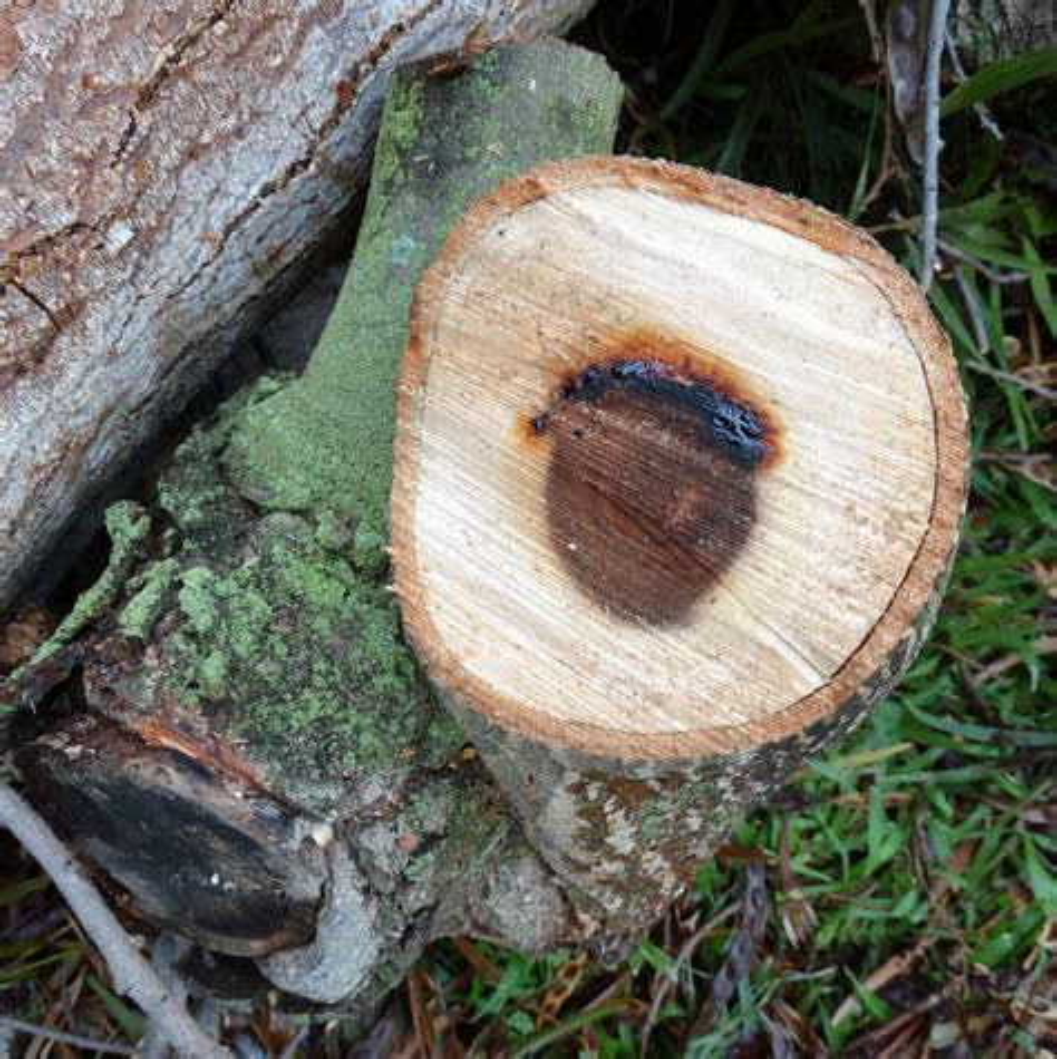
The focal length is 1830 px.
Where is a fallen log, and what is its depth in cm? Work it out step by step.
Position in the image: (297, 623)
Opposite edges: (224, 950), (444, 67)
Apparent span = √((444 - 224)² + (950 - 67)²) = 910 px
True span ≈ 35.8 cm
Distance from the camera = focal length × true span / apparent span = 1830 × 35.8 / 910 = 72.0 cm
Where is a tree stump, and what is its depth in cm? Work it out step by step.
Position in the image: (667, 500)
Opposite edges: (627, 928), (694, 172)
Apparent span = √((694 - 627)² + (928 - 172)²) = 759 px
True span ≈ 28.2 cm
Distance from the camera = focal length × true span / apparent span = 1830 × 28.2 / 759 = 68.0 cm
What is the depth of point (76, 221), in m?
0.720
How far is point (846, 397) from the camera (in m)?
0.677
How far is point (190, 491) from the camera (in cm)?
74.2
